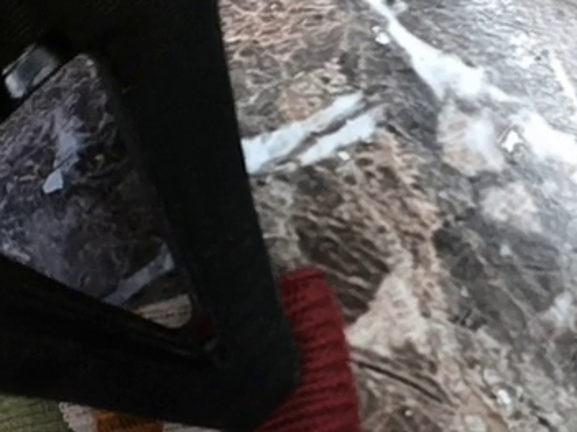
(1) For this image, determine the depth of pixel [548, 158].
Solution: approximately 0.091 metres
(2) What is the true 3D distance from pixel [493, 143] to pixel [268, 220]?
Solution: approximately 0.043 metres
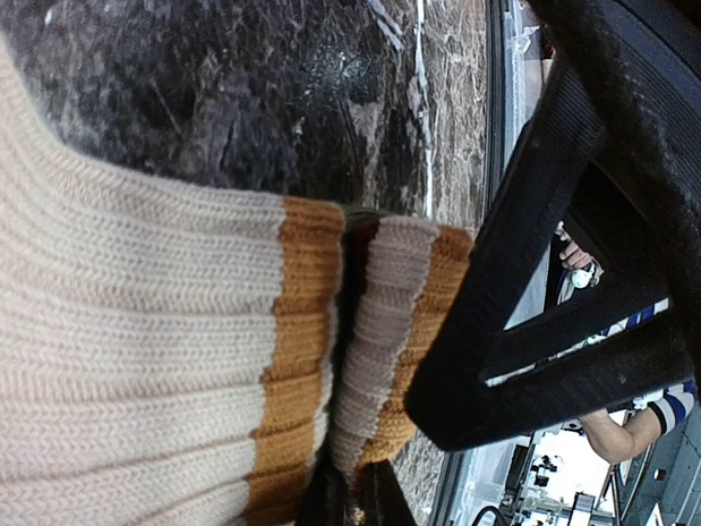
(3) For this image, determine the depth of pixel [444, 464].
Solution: approximately 0.204 metres
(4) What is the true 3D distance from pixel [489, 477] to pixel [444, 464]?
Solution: approximately 0.229 metres
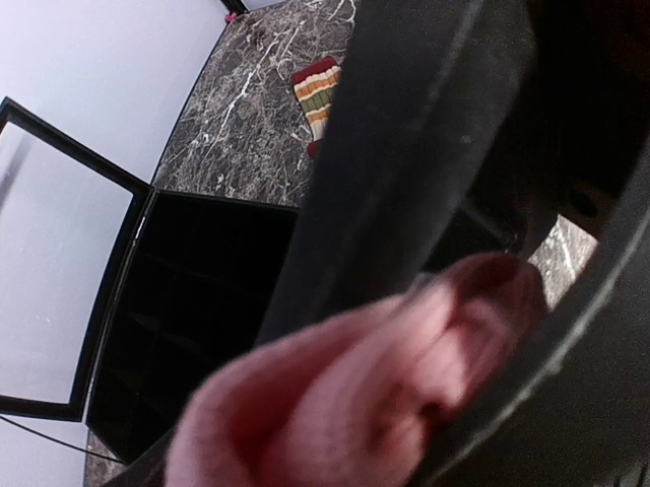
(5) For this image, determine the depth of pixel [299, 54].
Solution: approximately 0.538 metres
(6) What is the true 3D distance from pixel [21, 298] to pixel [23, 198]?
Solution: approximately 0.120 metres
